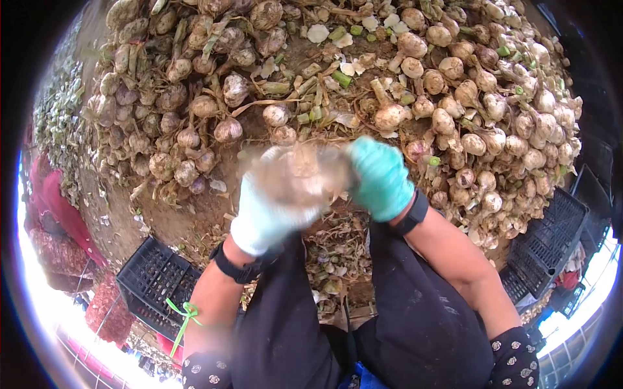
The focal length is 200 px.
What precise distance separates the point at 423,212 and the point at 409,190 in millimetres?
34

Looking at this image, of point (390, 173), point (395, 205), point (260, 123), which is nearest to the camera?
point (390, 173)

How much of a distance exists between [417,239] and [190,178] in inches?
15.97

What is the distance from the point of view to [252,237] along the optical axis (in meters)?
0.180

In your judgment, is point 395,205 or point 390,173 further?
point 395,205

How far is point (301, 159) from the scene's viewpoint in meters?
0.179

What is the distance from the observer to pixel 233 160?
37.7 centimetres

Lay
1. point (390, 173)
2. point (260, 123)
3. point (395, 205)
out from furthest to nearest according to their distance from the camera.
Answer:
point (260, 123) → point (395, 205) → point (390, 173)

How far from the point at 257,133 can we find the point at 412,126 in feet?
1.026

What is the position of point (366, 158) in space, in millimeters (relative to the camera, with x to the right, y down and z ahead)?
(45, -38, 202)

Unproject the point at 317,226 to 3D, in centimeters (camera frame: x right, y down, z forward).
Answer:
(-1.3, 7.5, 45.7)

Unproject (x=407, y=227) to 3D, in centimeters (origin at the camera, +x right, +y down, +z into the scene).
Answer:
(11.1, 4.4, 24.3)

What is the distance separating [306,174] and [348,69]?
0.248 meters

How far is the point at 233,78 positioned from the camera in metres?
0.266

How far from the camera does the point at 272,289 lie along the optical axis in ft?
0.739

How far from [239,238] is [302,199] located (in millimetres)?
82

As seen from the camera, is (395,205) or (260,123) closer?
(395,205)

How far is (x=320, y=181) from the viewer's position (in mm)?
188

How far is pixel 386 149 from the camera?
0.718 feet

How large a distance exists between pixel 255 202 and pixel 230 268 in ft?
0.298

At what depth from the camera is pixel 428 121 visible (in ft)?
1.173

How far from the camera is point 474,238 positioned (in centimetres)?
46.2
